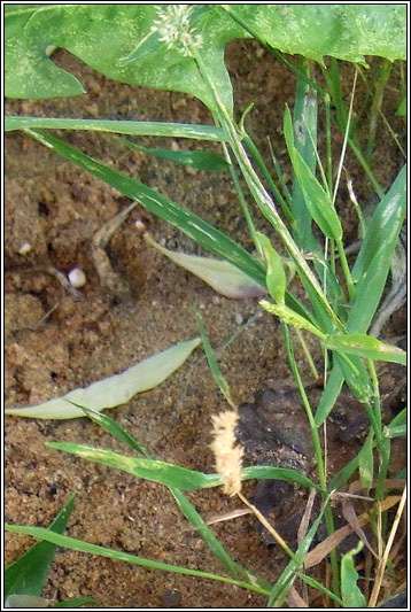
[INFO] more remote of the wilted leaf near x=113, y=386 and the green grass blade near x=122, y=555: wilted leaf
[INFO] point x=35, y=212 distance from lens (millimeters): 361
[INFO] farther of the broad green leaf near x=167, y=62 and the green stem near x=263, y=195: broad green leaf
